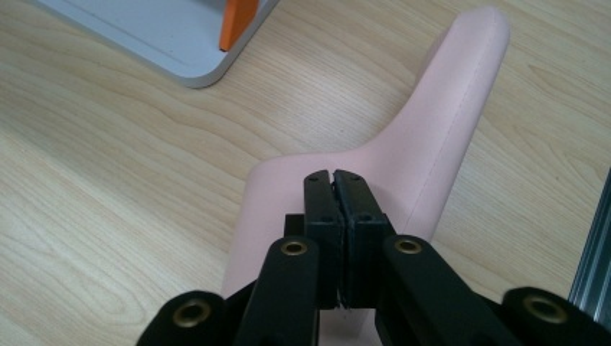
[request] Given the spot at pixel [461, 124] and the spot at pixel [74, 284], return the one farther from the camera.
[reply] Of the spot at pixel [461, 124] and the spot at pixel [74, 284], the more remote from the camera is the spot at pixel [74, 284].
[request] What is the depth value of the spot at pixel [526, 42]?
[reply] In this image, the depth of the spot at pixel [526, 42] is roughly 25.0 cm.
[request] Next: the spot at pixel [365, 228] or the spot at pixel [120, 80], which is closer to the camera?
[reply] Comparing the spot at pixel [365, 228] with the spot at pixel [120, 80], the nearer to the camera is the spot at pixel [365, 228].
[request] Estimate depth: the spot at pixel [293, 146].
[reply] The distance from the camera to the spot at pixel [293, 146] is 21.3 cm.
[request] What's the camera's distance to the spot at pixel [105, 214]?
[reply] From the viewpoint of this photo, the spot at pixel [105, 214] is 19.3 cm away.
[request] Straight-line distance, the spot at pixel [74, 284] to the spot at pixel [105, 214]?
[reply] The straight-line distance between the spot at pixel [74, 284] and the spot at pixel [105, 214] is 4.3 cm.
